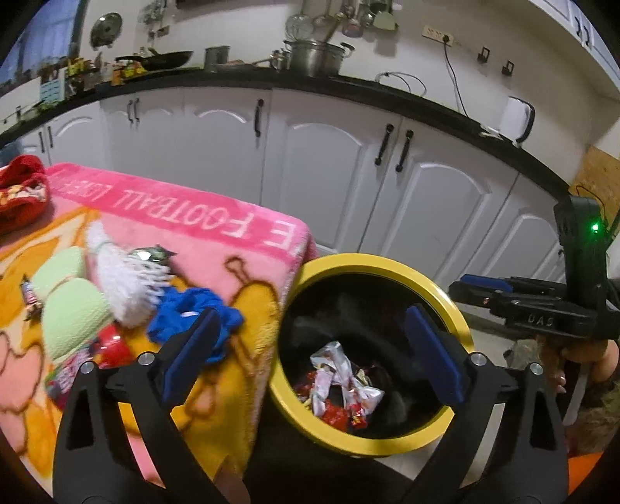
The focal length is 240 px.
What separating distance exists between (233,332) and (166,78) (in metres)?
1.020

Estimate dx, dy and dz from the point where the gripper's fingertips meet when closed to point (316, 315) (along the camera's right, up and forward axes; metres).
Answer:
(0.010, -0.076, 0.240)

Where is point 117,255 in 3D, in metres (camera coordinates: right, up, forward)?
(-0.157, -0.007, 0.149)

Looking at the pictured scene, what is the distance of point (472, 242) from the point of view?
0.657m

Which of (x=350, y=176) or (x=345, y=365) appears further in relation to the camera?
(x=350, y=176)

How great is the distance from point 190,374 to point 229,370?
0.283ft

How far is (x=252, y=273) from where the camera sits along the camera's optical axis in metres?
0.227

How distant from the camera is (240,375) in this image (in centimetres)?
15.1

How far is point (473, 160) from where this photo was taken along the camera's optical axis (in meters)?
0.522

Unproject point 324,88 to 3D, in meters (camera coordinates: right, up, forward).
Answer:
(0.041, 0.433, 0.554)

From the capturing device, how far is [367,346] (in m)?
0.418

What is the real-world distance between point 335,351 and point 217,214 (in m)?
0.314

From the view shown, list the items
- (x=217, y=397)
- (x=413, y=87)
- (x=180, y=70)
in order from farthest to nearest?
(x=180, y=70) → (x=413, y=87) → (x=217, y=397)

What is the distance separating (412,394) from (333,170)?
624mm

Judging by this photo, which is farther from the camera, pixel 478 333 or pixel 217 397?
pixel 478 333

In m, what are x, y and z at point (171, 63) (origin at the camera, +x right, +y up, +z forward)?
(-0.741, 0.979, 0.826)

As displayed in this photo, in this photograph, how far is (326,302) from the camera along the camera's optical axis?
1.181 feet

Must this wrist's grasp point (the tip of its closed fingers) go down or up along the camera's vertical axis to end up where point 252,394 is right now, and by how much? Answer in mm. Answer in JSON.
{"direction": "down", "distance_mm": 76}

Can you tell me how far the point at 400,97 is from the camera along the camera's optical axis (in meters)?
0.498

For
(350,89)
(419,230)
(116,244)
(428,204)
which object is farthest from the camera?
(419,230)

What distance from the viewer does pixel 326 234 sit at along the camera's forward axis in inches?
33.47

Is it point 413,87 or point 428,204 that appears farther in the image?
point 413,87

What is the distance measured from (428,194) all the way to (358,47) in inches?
32.65

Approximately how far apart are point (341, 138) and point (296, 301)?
51.8 cm

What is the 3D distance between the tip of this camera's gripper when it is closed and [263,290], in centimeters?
9.4

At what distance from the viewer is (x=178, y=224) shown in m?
0.262

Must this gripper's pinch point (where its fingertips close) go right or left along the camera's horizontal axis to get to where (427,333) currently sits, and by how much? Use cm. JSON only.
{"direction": "right", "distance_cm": 5.0}
